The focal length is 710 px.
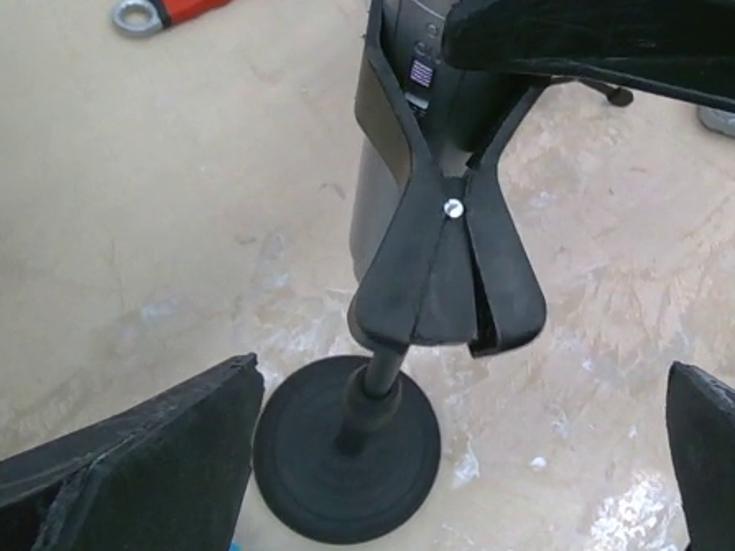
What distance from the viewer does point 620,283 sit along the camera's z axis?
49.7 centimetres

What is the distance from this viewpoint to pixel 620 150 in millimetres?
544

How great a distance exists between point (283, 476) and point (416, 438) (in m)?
0.078

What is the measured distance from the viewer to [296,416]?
43.1cm

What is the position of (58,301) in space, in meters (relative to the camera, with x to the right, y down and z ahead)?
(-0.178, 0.015, 0.456)

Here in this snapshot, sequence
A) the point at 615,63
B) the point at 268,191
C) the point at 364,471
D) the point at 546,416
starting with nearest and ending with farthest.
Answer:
the point at 615,63 < the point at 364,471 < the point at 546,416 < the point at 268,191

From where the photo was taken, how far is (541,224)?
51.0 centimetres

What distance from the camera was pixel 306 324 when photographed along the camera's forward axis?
0.464 m

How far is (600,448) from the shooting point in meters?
0.447

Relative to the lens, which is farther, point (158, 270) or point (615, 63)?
point (158, 270)

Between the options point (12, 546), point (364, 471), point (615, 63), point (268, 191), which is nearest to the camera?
point (12, 546)

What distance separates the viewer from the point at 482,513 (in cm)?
42.6

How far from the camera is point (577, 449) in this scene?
0.446 metres

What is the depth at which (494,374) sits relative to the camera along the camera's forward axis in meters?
0.461

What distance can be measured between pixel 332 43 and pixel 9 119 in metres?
0.223

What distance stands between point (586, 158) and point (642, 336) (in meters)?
0.149

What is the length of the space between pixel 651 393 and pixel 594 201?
152 mm

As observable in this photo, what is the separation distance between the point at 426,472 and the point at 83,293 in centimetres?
23.2

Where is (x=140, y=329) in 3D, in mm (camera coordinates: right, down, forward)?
(-132, 32, 454)

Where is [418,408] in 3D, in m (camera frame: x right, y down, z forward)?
(0.033, 0.082, 0.440)

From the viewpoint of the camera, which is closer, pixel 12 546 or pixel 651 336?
pixel 12 546

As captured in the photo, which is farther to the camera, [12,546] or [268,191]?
[268,191]

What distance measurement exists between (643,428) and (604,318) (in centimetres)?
8.1
